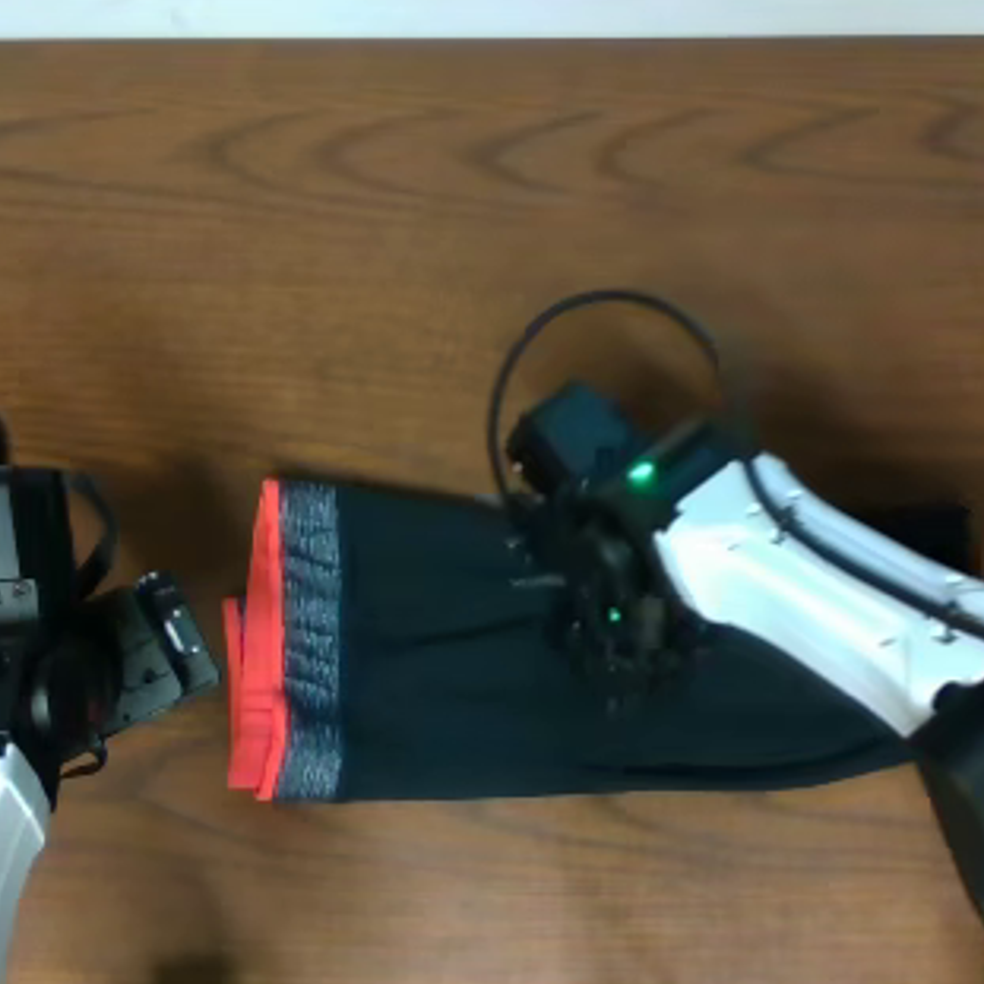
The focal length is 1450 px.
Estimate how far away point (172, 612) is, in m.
0.75
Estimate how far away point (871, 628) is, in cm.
53.2
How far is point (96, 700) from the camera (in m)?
0.67
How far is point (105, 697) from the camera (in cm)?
68.9
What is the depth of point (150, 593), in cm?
75.4
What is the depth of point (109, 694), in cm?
69.6
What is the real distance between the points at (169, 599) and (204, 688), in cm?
5.0
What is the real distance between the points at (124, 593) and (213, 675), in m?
0.06
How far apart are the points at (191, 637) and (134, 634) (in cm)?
3.3
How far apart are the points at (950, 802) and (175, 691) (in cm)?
39.9
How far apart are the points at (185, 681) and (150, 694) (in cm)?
2.5
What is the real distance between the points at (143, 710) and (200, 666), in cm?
3.9
